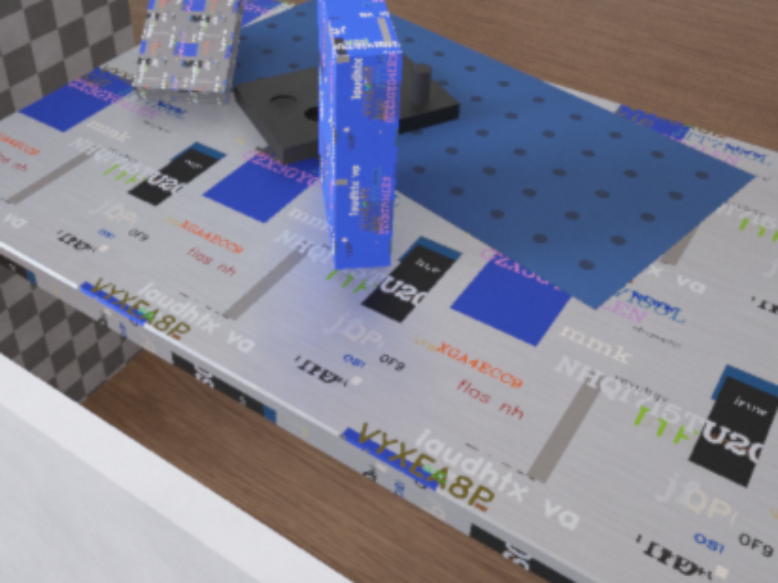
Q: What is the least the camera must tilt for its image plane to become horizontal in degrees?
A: 47°
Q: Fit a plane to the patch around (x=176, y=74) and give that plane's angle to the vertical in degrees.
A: 60°
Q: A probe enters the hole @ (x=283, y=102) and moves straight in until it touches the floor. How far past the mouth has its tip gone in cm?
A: 0.3 centimeters
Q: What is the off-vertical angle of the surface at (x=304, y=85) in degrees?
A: 90°
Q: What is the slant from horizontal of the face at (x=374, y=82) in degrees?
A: 90°
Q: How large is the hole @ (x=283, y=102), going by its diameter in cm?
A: 2.8 centimeters
